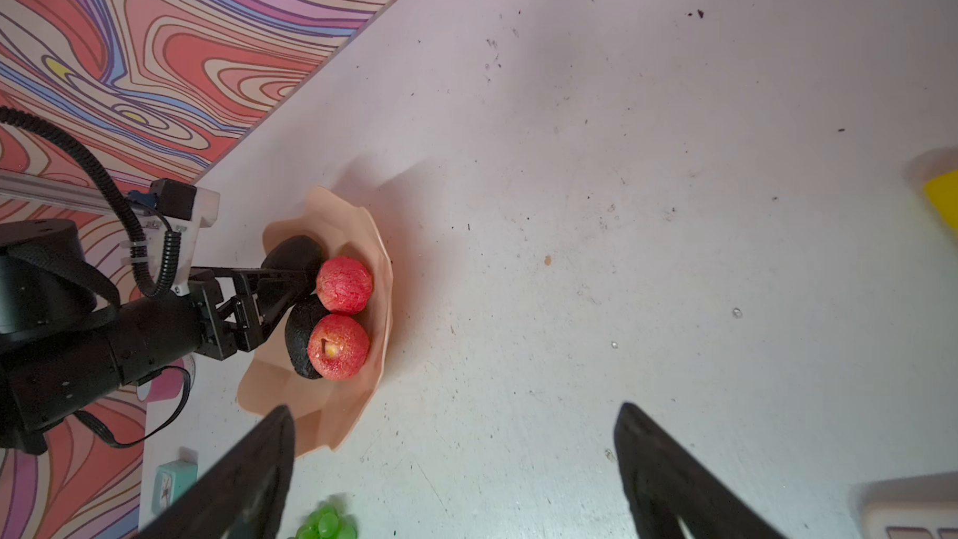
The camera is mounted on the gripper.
- depth reading for the fruit bowl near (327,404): 37.3 centimetres.
- the fruit bowl left or right of hand: Left.
